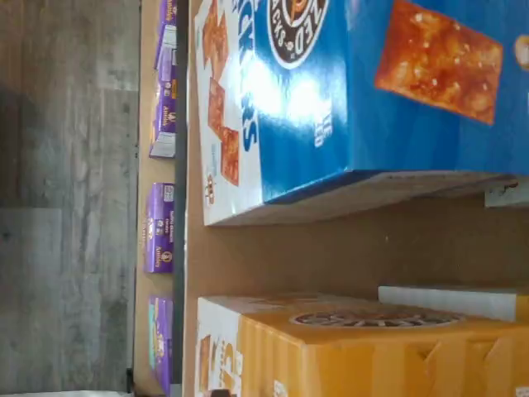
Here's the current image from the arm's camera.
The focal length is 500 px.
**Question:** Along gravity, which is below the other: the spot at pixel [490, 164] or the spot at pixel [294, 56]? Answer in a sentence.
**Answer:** The spot at pixel [294, 56] is lower.

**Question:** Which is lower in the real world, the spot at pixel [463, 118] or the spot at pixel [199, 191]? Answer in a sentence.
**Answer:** The spot at pixel [199, 191] is lower.

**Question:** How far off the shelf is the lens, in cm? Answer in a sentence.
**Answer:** It's 32.3 cm up.

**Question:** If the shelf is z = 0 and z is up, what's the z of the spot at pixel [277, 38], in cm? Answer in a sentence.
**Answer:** Its height is 15.9 cm.

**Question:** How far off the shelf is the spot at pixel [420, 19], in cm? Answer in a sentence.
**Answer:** Its height is 21.8 cm.

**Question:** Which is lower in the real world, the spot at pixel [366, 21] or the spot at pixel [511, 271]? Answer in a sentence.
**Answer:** The spot at pixel [511, 271] is lower.

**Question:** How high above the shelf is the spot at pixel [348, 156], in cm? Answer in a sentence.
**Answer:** Its height is 20.9 cm.

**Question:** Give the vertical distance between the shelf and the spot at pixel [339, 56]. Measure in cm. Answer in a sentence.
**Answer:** It's 20.6 cm up.

